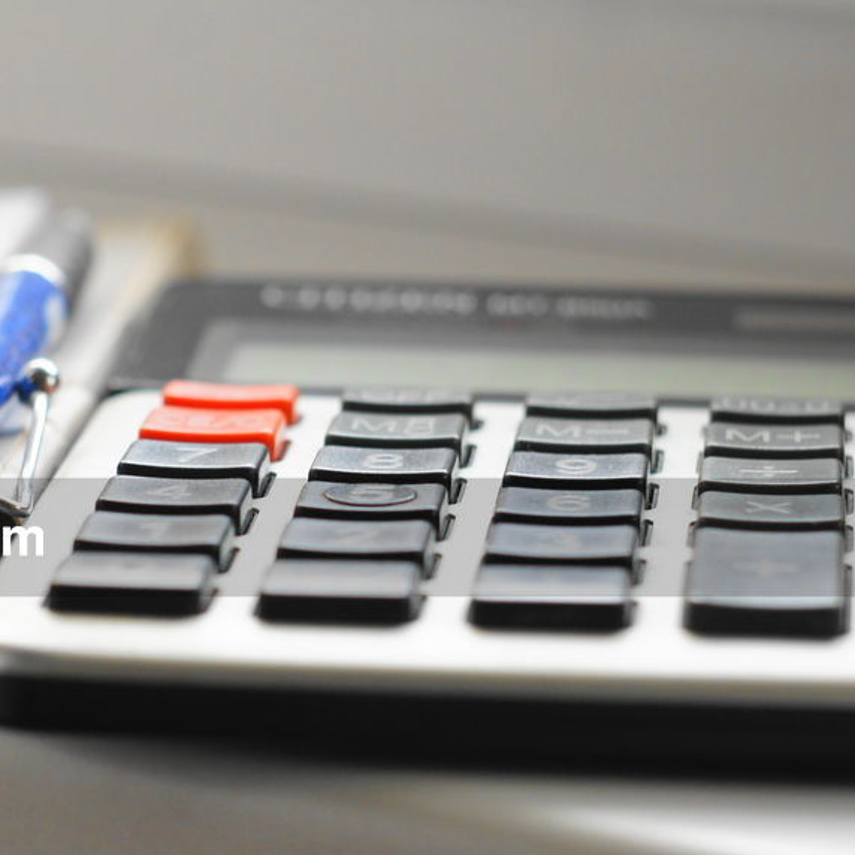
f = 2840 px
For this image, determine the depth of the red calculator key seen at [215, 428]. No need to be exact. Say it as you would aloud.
eleven inches
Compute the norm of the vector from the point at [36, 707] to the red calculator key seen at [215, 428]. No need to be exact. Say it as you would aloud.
two inches
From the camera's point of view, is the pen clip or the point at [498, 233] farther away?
the point at [498, 233]
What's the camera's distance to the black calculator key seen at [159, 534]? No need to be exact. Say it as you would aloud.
ten inches
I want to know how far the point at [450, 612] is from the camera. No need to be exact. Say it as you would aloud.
nine inches
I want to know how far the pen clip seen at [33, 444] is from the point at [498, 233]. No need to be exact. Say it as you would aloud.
five inches
